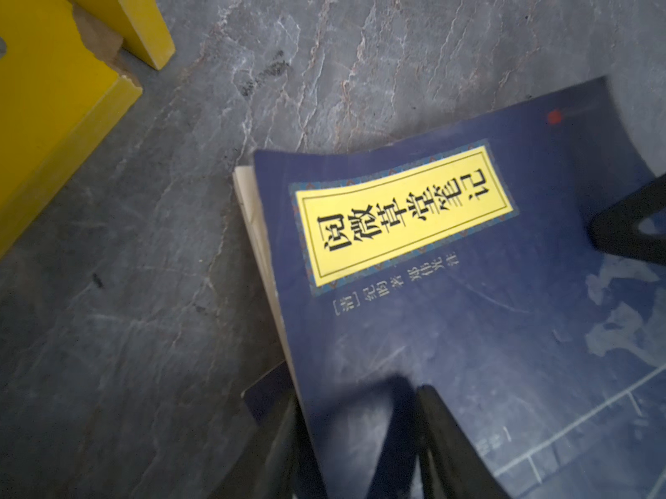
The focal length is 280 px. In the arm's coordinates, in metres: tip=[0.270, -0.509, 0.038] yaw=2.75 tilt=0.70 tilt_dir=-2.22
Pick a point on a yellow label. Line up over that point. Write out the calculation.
Yellow label: at (415, 218)
Spot straight below the gripper: (351, 408)
Offset right in the image ≈ 0.026 m
Offset up in the image ≈ 0.063 m
Image right, in the arm's axes = (cos(yaw), sin(yaw)) = (cos(2.75), sin(2.75)) = (-0.924, 0.382)
Image up, in the arm's axes = (-sin(yaw), cos(yaw)) = (-0.382, -0.924)
Move = offset right × image right + offset up × image up = 0.026 × (-0.924, 0.382) + 0.063 × (-0.382, -0.924) = (-0.048, -0.048) m
Target = tip + move = (0.270, -0.509) + (-0.048, -0.048) = (0.222, -0.557) m
Distance to move = √((-0.048)² + (-0.048)²) = 0.068 m
Lined up to begin with (within 0.02 m)? 0.068 ≥ 0.02, so no
